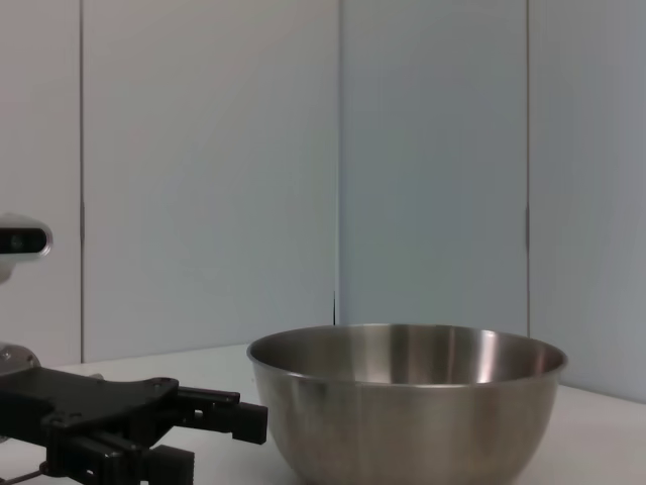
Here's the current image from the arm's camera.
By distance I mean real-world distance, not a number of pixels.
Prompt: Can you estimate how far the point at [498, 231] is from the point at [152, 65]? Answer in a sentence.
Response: The segment joining the point at [152, 65] and the point at [498, 231] has a length of 499 millimetres.

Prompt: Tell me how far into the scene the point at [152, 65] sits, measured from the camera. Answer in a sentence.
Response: From where the picture was taken, the point at [152, 65] is about 807 millimetres away.

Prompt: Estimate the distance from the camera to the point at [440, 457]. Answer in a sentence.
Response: The z-distance from the camera to the point at [440, 457] is 365 millimetres.

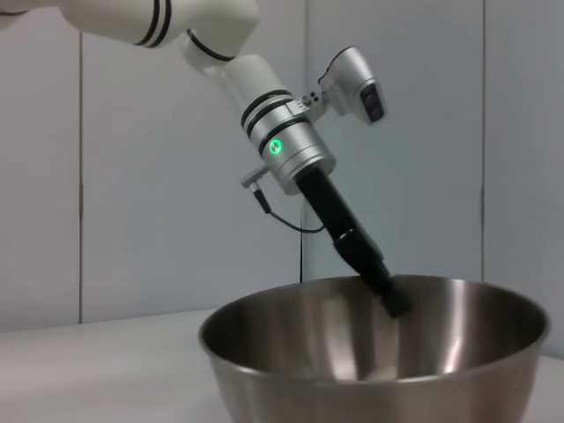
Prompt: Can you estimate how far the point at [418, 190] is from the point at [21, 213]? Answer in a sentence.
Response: The segment joining the point at [21, 213] and the point at [418, 190] has a length of 569 millimetres.

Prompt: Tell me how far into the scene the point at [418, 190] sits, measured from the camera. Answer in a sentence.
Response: From where the picture was taken, the point at [418, 190] is about 812 millimetres away.

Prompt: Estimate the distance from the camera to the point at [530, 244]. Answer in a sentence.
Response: The z-distance from the camera to the point at [530, 244] is 686 millimetres.

